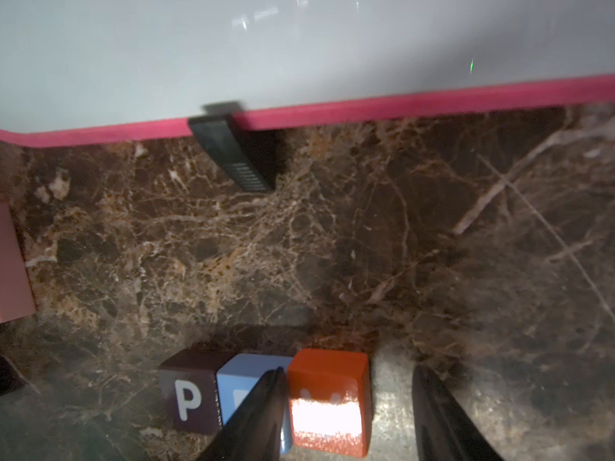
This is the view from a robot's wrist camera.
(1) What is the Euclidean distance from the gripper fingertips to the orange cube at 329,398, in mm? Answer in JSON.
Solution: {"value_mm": 7}
